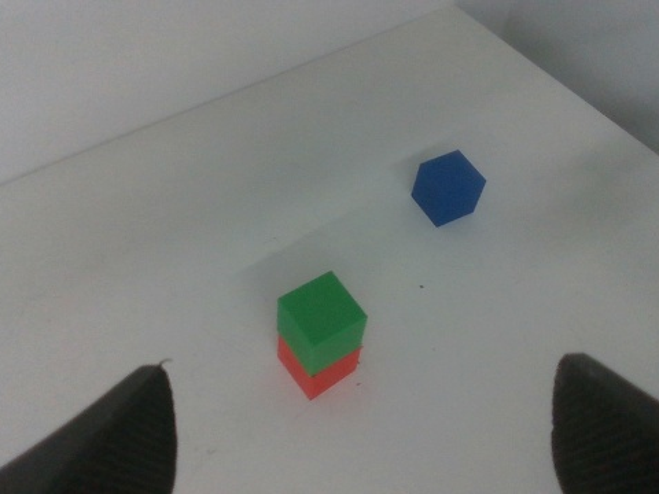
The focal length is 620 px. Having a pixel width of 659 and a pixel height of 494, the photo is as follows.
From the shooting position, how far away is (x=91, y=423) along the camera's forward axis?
0.307 feet

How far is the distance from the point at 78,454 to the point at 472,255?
23.07 inches

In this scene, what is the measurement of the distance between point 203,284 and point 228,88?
284mm

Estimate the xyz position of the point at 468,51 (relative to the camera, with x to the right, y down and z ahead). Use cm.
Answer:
(19.1, -26.9, 85.3)

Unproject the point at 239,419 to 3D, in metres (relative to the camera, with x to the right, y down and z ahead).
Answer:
(-0.076, 0.146, 0.528)

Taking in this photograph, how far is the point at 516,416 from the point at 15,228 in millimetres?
517

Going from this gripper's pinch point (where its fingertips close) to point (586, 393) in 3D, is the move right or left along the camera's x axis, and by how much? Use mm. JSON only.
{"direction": "right", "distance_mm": 36}

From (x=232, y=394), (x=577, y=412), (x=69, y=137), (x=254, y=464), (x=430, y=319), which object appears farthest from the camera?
(x=69, y=137)

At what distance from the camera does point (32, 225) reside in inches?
25.20

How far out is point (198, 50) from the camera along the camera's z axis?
70.4 centimetres

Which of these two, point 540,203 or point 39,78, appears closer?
point 39,78

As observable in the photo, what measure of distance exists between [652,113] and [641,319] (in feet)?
1.301

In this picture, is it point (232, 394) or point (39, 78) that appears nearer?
point (232, 394)

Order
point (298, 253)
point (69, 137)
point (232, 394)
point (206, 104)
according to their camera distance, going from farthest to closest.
point (206, 104) → point (69, 137) → point (298, 253) → point (232, 394)

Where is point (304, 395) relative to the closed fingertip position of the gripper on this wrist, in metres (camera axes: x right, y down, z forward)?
(-0.028, 0.099, 0.423)

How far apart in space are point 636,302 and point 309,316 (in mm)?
357

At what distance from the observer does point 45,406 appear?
0.527m

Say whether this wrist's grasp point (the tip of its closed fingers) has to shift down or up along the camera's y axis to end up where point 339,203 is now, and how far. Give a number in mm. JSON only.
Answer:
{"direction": "up", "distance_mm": 78}

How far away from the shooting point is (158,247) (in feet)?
2.079

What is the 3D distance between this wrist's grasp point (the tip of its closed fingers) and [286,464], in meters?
0.416

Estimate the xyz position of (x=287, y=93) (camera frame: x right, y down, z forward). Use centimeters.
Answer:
(-5.3, -19.3, 78.7)

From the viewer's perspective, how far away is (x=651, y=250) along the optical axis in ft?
2.174

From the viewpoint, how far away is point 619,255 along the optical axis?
0.656 metres

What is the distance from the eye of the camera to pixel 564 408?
0.111 metres

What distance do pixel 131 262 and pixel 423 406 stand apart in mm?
315

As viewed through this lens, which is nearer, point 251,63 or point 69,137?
point 69,137

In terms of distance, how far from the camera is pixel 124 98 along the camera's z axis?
2.256 feet
